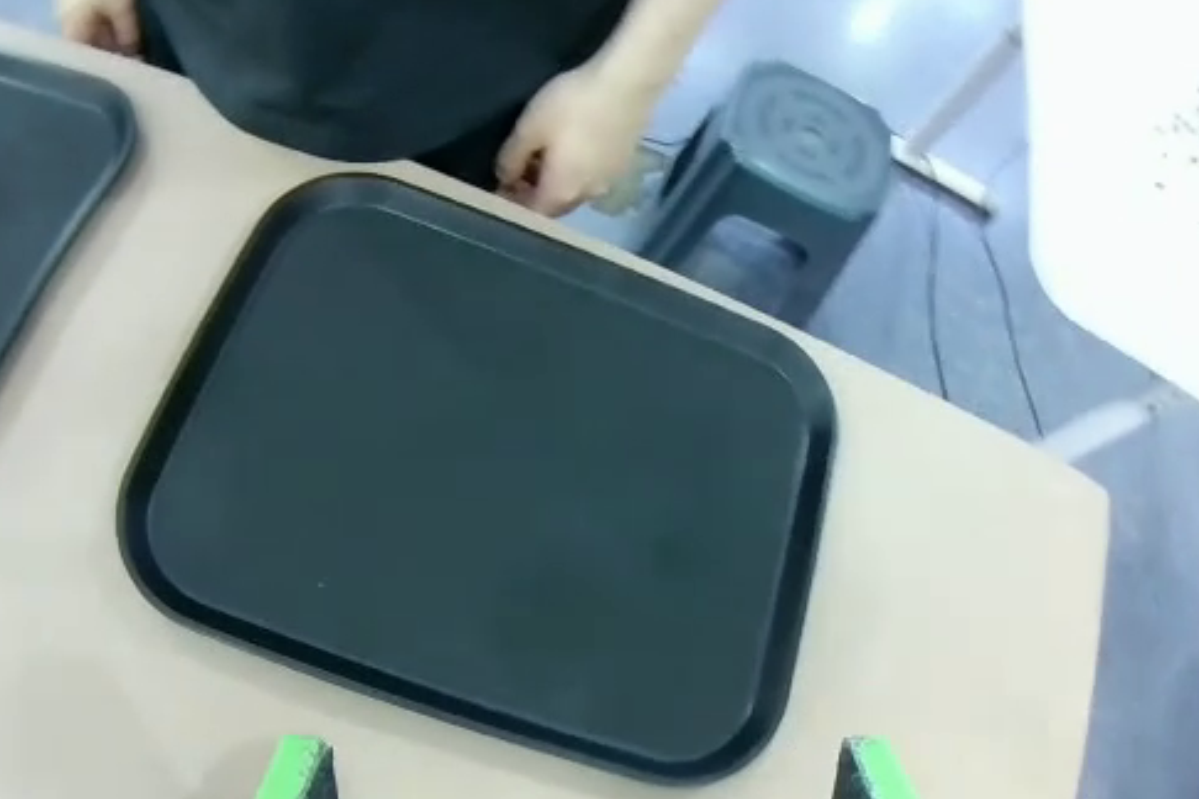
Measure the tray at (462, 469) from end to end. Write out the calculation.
Real size ≈ 34.6 cm
Edge pixels: (183, 361), (804, 596)
Size in the image = √((804 - 183)² + (596 - 361)²) = 664 px
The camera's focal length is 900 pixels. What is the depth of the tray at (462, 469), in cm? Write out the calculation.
Depth = focal length × real size / size in the image = 900 × 34.6 / 664 = 46.9 cm
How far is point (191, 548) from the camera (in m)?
0.39
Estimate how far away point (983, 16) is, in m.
2.19
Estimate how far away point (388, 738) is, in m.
0.40
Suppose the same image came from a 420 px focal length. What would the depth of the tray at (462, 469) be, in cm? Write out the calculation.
Depth = focal length × real size / size in the image = 420 × 34.6 / 664 = 21.9 cm
